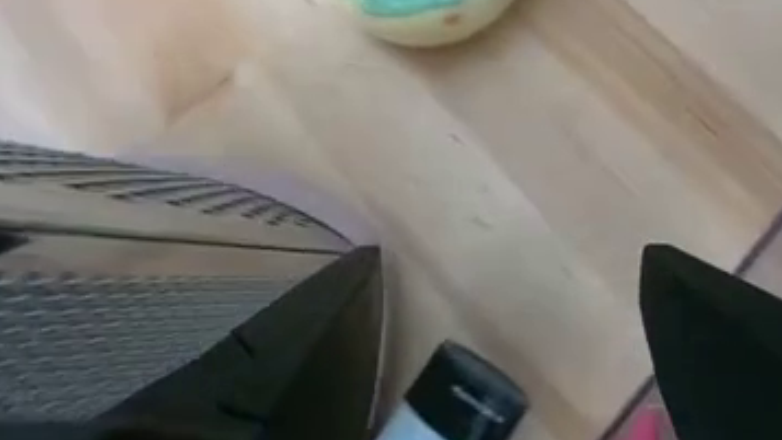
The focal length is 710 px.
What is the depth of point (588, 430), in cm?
23.2
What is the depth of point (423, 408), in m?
0.216
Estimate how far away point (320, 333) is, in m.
0.074
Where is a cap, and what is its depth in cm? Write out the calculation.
Pixel: (467, 399)
Opposite edges: (422, 369), (512, 432)
Apparent span = √((512 − 422)² + (432 − 369)²) = 110 px
True span ≈ 3.3 cm
Distance = focal length × true span / apparent span = 710 × 3.3 / 110 = 21.3 cm
